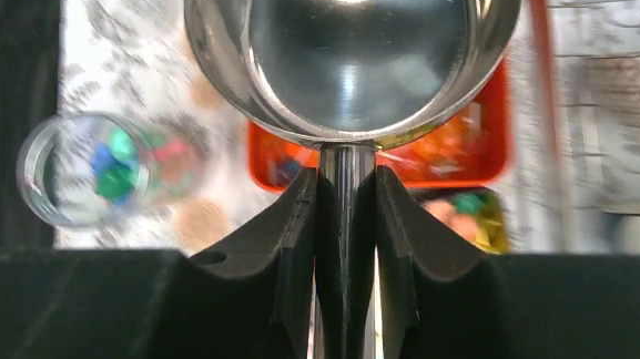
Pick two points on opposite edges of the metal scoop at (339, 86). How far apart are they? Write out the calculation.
True span ~ 8.8 cm
Endpoints: (186, 18), (432, 128)
Apparent span = sqrt((432 - 186)**2 + (128 - 18)**2) = 269 px
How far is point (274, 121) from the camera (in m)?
0.138
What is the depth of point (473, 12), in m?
0.150
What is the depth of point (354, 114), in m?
0.147
